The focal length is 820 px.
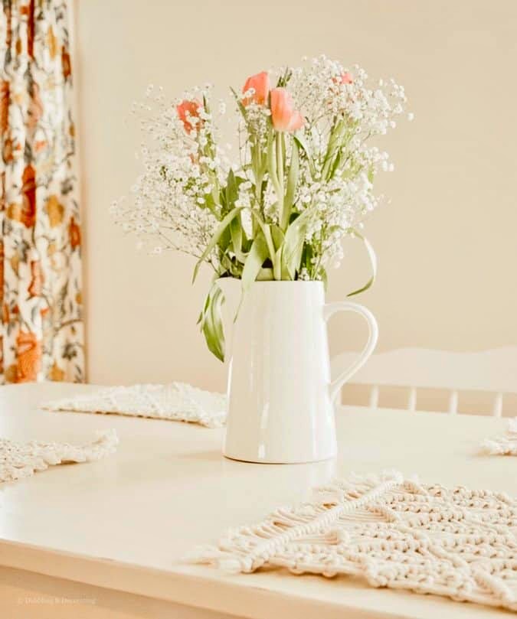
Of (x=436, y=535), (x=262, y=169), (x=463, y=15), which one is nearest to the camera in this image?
(x=436, y=535)

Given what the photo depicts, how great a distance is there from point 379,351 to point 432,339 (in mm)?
176

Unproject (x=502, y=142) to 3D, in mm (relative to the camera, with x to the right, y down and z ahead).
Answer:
(690, -473, 2316)

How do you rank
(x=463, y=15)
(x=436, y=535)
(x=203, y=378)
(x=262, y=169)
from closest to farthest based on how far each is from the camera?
(x=436, y=535)
(x=262, y=169)
(x=463, y=15)
(x=203, y=378)

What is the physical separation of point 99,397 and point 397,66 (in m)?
1.48

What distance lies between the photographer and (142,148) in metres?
1.06

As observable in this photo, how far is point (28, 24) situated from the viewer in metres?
3.02

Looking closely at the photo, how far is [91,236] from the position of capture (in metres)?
3.18

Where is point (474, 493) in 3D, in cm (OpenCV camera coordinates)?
(21, 18, 78)

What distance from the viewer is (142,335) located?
3045mm

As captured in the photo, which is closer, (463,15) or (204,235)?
(204,235)

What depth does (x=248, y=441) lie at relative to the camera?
39.0 inches

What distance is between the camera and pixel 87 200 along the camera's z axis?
3186mm

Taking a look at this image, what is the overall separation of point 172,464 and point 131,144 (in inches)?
88.3

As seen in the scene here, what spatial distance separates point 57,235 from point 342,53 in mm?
1262

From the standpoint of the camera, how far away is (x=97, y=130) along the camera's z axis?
10.3ft

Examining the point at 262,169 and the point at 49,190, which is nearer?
the point at 262,169

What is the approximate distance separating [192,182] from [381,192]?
156cm

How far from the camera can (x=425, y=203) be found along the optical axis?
7.98ft

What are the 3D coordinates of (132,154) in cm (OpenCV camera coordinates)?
(-47, -58, 307)

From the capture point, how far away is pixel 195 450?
1088 mm

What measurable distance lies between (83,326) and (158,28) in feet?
3.77

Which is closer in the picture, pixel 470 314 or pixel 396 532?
pixel 396 532
